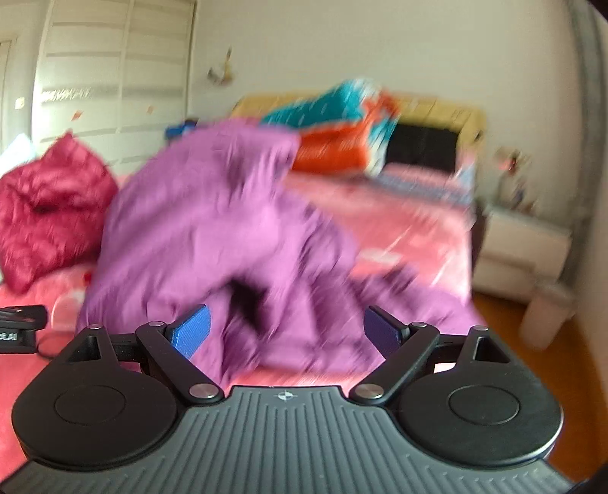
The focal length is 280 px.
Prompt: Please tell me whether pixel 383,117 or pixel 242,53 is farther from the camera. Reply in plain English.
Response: In this photo, of pixel 383,117 and pixel 242,53, the more distant one is pixel 242,53.

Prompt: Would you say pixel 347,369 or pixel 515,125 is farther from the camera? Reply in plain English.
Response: Out of pixel 347,369 and pixel 515,125, the one further from the camera is pixel 515,125.

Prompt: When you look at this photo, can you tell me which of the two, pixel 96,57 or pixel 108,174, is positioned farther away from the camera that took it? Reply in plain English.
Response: Looking at pixel 96,57 and pixel 108,174, the one further back is pixel 96,57.

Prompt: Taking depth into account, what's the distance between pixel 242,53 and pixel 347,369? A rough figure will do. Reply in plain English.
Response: Pixel 242,53 and pixel 347,369 sit about 242 cm from each other.

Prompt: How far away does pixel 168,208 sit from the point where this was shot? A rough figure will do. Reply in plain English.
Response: The camera's distance to pixel 168,208 comes out to 20 cm.

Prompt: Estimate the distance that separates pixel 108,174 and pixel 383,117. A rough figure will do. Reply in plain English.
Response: Pixel 383,117 lies at a distance from pixel 108,174 of about 110 cm.

